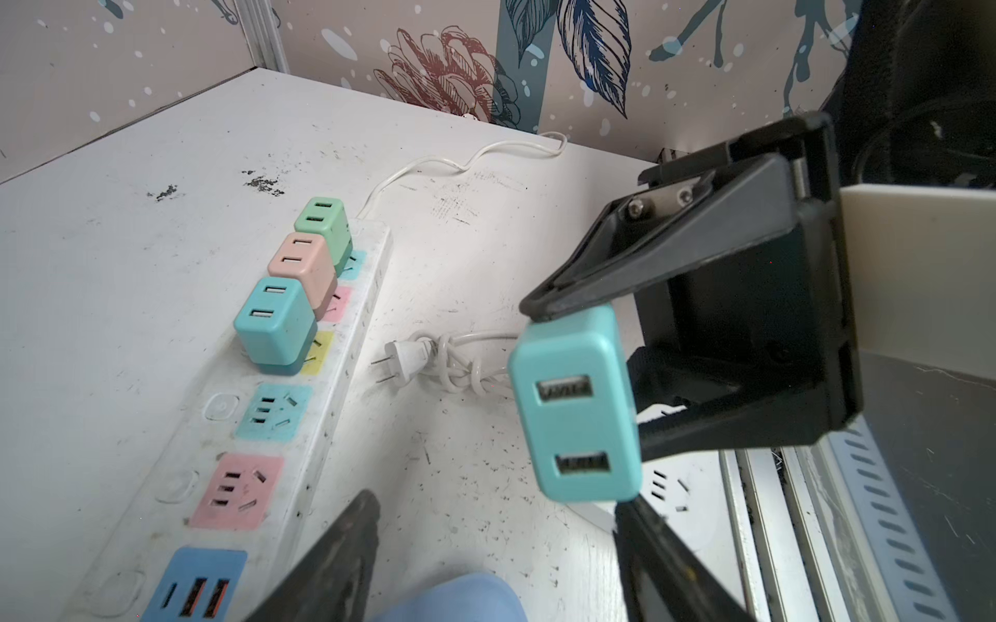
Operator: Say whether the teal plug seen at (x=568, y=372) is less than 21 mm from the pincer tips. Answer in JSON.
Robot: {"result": false}
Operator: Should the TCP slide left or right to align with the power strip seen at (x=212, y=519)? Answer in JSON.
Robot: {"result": "left"}
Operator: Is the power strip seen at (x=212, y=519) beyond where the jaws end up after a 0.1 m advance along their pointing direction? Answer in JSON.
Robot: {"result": false}
